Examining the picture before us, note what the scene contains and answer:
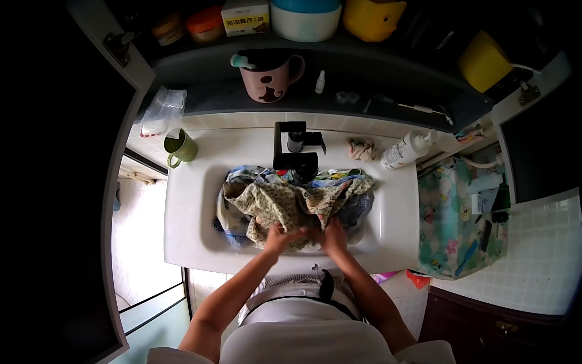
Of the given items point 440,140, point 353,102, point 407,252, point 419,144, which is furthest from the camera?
point 407,252

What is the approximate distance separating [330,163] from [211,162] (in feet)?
1.310

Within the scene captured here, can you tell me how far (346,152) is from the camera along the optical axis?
610mm

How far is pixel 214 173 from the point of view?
61.0 centimetres

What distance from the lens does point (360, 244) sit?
60.7 centimetres

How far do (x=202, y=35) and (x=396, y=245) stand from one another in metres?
0.742

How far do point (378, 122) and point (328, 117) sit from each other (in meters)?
0.163

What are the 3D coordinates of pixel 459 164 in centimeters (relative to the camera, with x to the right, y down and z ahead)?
(76.7, -8.0, 63.2)

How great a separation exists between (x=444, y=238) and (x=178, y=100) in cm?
107.0

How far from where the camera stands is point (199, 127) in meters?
0.577

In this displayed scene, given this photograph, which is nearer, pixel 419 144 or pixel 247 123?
pixel 419 144

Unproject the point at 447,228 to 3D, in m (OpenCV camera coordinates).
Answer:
(0.692, 0.206, 0.633)

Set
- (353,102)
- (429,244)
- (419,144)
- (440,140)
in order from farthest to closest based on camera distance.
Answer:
(429,244), (440,140), (419,144), (353,102)

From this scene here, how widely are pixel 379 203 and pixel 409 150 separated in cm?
22.1

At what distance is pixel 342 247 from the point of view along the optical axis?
493 millimetres

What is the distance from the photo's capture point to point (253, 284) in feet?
1.274

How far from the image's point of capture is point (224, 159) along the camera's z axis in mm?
629

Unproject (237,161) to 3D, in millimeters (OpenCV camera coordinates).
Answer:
(-184, -68, 645)

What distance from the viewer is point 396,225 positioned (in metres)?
0.561

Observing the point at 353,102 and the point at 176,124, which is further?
the point at 176,124

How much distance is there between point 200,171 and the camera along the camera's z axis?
1.964 feet

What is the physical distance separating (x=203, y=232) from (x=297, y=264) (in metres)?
0.309

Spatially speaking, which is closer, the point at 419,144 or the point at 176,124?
the point at 419,144
